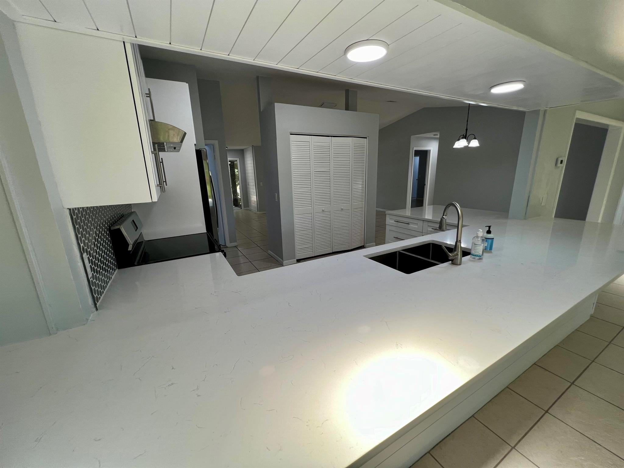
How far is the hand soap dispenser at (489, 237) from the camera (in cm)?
167.5
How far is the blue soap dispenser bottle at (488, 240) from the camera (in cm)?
167.5
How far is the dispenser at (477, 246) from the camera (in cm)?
154.7
